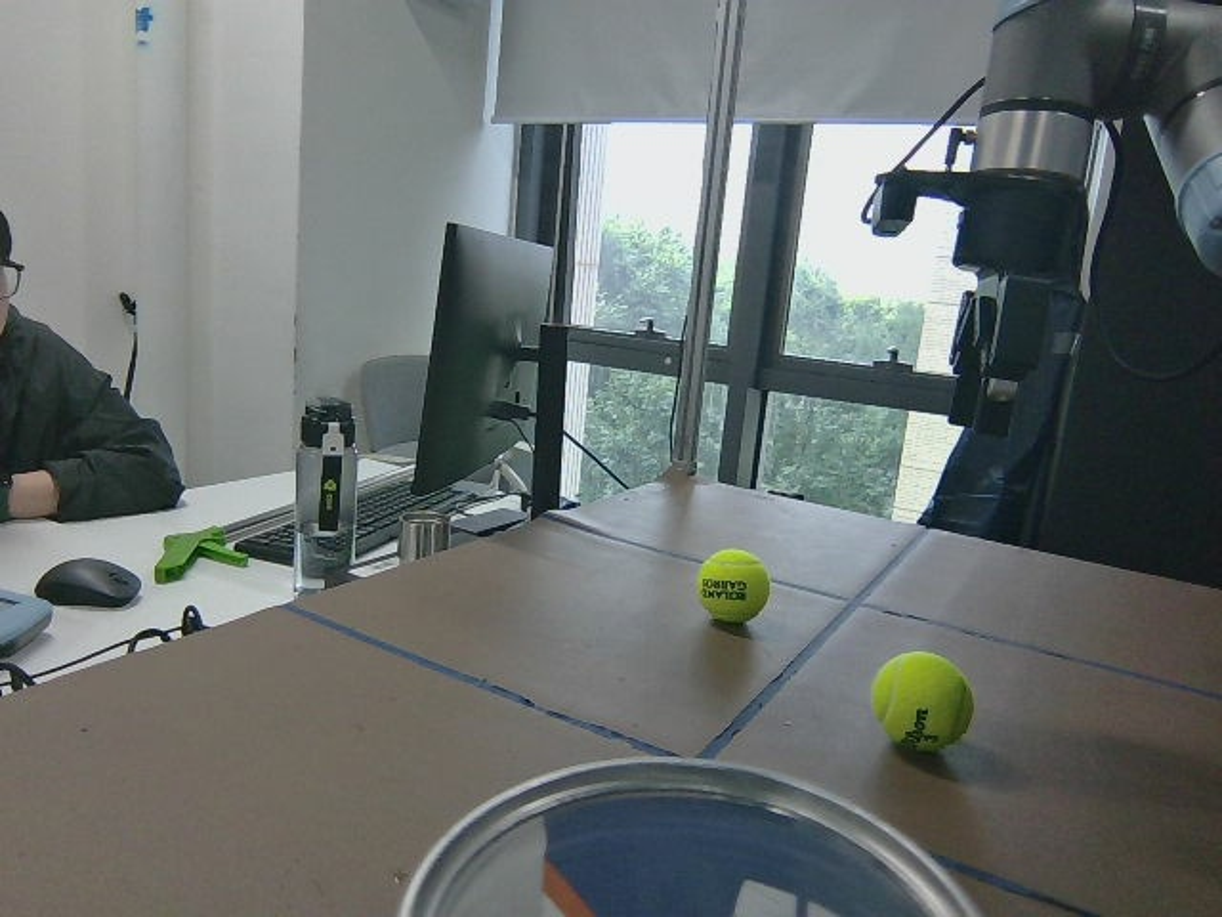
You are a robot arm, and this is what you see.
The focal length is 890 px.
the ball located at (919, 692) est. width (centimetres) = 6.6
